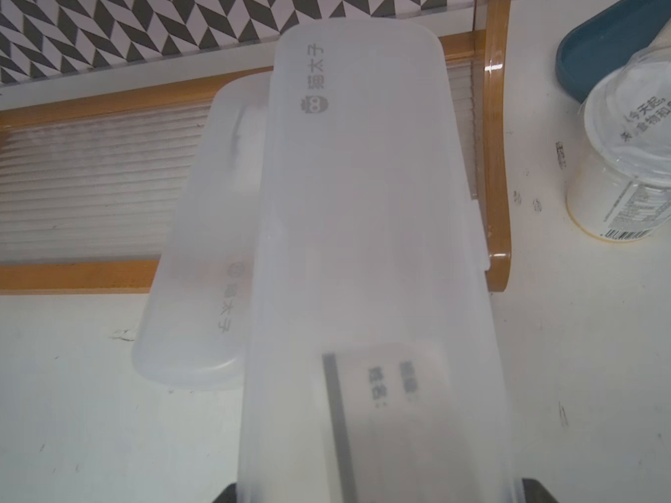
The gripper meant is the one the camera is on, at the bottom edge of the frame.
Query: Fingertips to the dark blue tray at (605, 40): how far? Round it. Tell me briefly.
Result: roughly 32 centimetres
